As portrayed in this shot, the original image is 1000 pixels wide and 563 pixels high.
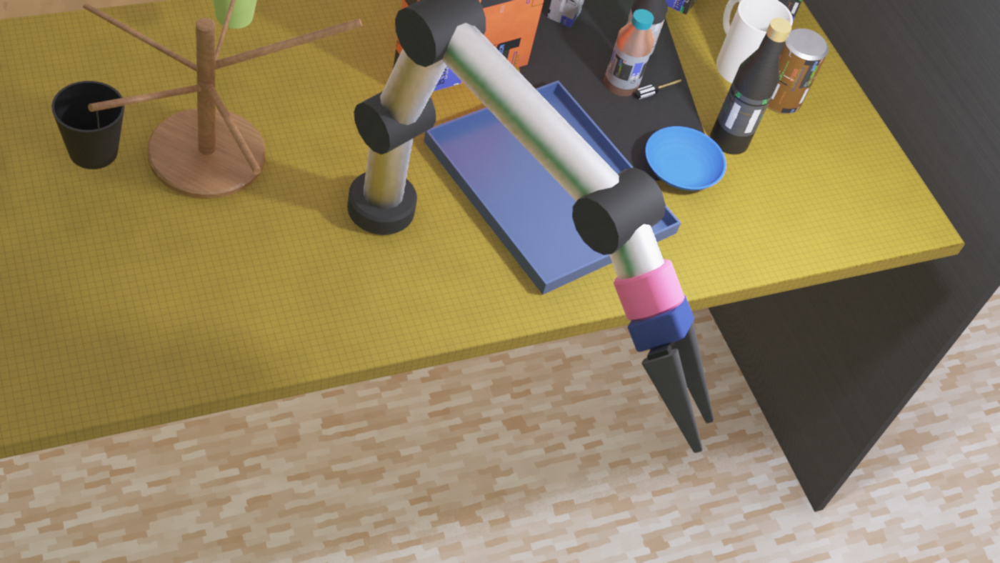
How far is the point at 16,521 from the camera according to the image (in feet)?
7.910

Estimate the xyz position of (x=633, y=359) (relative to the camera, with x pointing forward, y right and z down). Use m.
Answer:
(2.851, 0.285, 0.167)

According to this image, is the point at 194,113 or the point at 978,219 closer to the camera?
the point at 194,113

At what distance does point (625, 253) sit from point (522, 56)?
639mm

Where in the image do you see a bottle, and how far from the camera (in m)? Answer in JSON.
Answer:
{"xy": [751, 91], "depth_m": 1.875}

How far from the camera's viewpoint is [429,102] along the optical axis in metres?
1.645

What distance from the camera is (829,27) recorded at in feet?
7.724

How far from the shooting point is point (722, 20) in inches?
84.79

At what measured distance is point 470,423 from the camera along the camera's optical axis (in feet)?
8.828

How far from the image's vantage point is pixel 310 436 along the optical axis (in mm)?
2613

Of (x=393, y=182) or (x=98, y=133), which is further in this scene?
(x=393, y=182)

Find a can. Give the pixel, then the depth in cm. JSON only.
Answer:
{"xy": [798, 69], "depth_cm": 196.9}

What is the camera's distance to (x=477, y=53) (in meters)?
1.456

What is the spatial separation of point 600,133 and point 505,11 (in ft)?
0.721

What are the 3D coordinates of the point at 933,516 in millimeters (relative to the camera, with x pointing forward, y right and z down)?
(2744, 891, 482)

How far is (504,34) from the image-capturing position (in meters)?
1.929

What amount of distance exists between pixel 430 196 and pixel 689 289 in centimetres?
37.6

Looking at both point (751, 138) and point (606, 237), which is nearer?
point (606, 237)

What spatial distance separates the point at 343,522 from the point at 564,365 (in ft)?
1.942
